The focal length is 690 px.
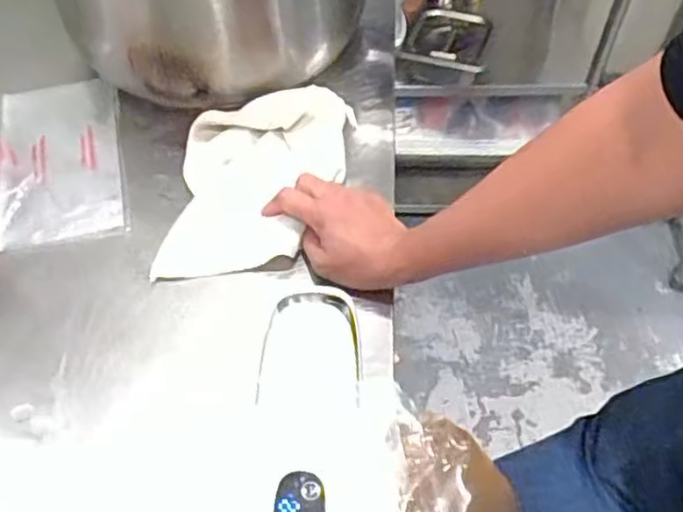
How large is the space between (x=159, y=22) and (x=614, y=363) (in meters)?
1.131

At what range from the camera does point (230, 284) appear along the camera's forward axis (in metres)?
0.580

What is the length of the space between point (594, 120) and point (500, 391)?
3.321 feet

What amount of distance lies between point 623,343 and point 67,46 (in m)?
1.176

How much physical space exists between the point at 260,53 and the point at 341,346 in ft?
1.013

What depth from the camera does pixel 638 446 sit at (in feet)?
1.489

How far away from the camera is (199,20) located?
60.4 centimetres

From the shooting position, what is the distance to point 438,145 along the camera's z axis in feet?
4.448

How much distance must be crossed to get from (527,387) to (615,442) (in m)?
0.905

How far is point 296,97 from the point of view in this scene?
0.669m

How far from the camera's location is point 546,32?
4.731 ft

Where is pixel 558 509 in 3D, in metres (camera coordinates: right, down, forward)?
(0.145, 0.170, 0.468)

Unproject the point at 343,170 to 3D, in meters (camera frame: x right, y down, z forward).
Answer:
(0.001, -0.078, 0.628)

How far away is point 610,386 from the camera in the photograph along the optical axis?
4.410 ft

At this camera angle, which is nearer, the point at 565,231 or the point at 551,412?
the point at 565,231

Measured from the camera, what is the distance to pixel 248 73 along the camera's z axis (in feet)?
2.194

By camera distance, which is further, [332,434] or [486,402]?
[486,402]

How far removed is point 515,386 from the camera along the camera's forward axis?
4.433 ft

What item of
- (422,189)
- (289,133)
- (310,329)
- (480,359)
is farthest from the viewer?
(422,189)

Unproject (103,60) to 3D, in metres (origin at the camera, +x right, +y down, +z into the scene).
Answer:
(-0.234, -0.191, 0.665)

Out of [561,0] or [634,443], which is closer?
[634,443]

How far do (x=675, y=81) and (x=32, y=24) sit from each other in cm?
61.2

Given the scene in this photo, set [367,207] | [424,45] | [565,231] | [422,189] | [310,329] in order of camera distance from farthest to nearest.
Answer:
1. [422,189]
2. [424,45]
3. [367,207]
4. [310,329]
5. [565,231]
